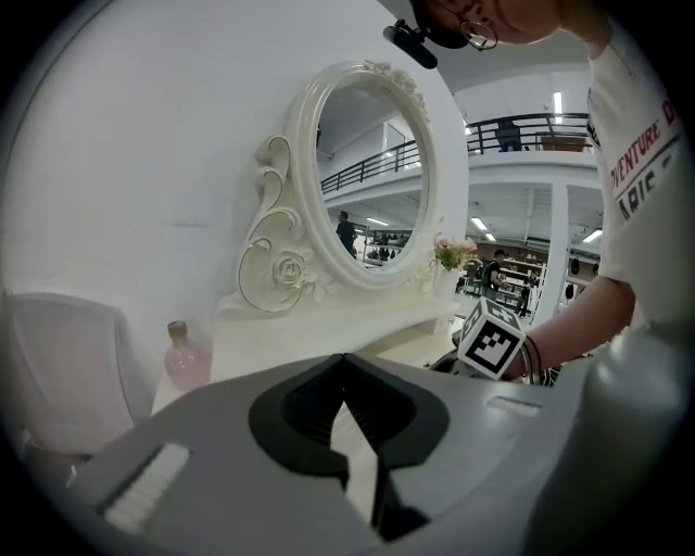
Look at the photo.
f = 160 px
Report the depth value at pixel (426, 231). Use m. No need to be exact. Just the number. 0.52
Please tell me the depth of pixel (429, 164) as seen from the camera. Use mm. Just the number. 485
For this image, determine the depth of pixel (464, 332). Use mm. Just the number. 197
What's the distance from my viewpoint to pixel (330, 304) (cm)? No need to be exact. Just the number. 36
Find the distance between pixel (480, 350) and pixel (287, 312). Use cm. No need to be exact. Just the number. 31
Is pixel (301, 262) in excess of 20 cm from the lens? Yes
